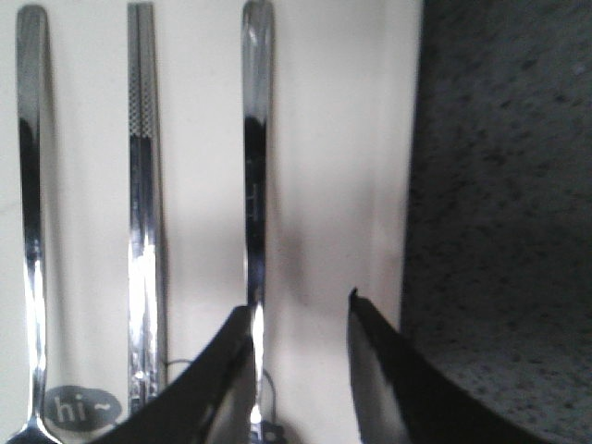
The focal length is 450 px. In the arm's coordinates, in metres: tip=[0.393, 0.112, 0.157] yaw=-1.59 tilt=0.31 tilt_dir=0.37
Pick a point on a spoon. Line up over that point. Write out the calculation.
Spoon: pixel (31, 18)
Where the gripper would land: (317, 296)
Gap right in the picture ≈ -0.091 m
Gap up in the picture ≈ 0.095 m
Picture right, in the arm's axes = (cos(yaw), sin(yaw)) = (cos(-1.59), sin(-1.59)) = (-0.019, -1.000)
Picture up, in the arm's axes = (-sin(yaw), cos(yaw)) = (1.000, -0.019)
Move = gap right × picture right + gap up × picture up = -0.091 × (-0.019, -1.000) + 0.095 × (1.000, -0.019) = (0.097, 0.089) m
New position = tip + move = (0.393, 0.112) + (0.097, 0.089) = (0.490, 0.201) m
Distance to move = √(0.097² + 0.089²) = 0.132 m
Lined up before moving (within 0.02 m)? 0.132 ≥ 0.02, so no
